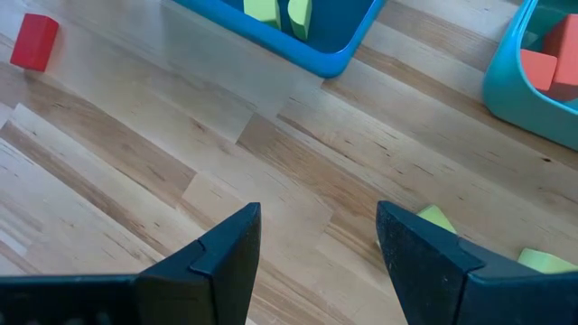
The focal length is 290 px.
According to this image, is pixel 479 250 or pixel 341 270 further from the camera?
pixel 341 270

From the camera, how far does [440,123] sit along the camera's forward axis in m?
0.275

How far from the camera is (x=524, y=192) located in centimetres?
26.1

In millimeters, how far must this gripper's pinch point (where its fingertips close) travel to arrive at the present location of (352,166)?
177

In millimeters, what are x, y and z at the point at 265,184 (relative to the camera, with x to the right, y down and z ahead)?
(-28, 21, 286)

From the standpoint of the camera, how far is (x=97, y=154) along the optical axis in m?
0.311

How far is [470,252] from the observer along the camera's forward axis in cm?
6.7

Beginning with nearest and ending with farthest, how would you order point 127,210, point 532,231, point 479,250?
point 479,250 < point 532,231 < point 127,210

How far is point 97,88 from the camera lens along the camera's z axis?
0.321 m

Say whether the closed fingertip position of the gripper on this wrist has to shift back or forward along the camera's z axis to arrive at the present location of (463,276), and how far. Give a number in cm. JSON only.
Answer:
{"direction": "back", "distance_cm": 4.9}

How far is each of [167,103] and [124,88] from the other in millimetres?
55

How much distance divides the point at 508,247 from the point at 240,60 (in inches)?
12.14

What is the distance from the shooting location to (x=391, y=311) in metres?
0.261

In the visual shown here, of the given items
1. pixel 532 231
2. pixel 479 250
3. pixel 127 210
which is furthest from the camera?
pixel 127 210

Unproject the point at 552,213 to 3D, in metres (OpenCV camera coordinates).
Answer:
(0.227, 0.044, 0.256)

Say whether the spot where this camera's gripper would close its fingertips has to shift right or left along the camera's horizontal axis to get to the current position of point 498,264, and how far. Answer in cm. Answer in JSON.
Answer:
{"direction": "right", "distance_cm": 3.3}

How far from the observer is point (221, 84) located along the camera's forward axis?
0.304 meters

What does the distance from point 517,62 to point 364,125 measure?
0.125 m

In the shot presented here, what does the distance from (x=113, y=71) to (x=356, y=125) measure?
27.0 cm

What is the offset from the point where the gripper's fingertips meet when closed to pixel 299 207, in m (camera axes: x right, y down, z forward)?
(-0.006, 0.023, 0.171)

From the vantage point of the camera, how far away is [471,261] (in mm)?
63

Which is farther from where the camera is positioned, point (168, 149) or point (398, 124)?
point (168, 149)

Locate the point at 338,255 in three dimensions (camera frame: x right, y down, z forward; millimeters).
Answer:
(40, 85, 271)

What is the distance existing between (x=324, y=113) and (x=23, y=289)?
0.269 meters

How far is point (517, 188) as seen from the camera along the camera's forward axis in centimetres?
26.1

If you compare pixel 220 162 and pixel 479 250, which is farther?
pixel 220 162

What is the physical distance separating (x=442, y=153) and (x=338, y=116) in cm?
10.3
